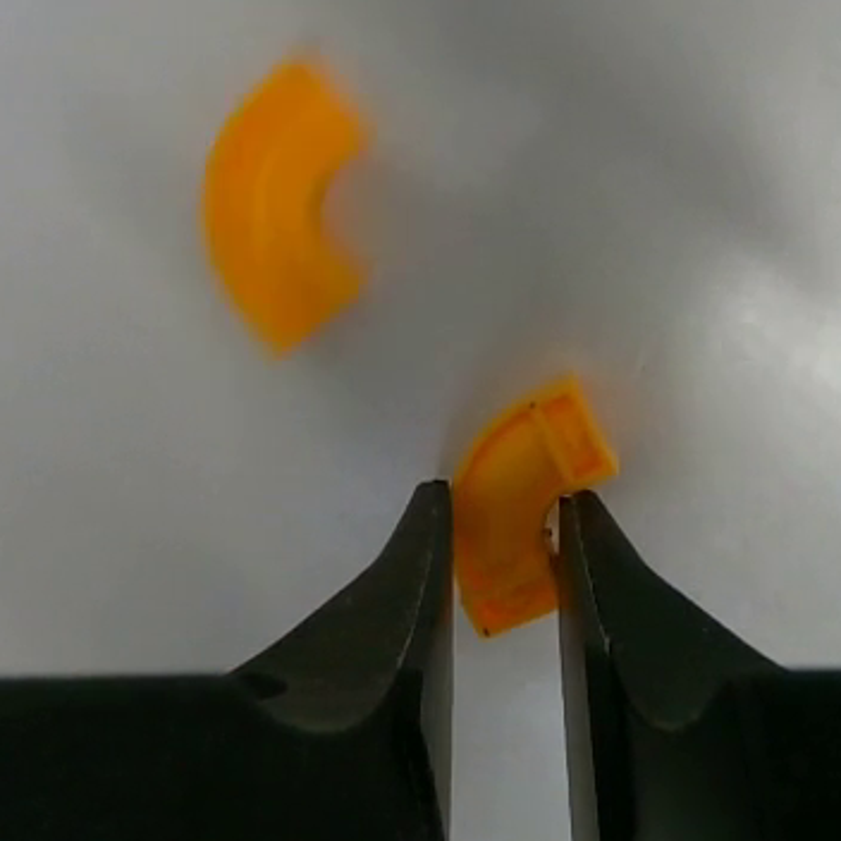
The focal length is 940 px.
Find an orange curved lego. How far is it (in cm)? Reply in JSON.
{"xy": [545, 450], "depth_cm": 14.7}
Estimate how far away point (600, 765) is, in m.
0.071
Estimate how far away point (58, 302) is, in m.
0.153
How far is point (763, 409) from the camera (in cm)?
15.0
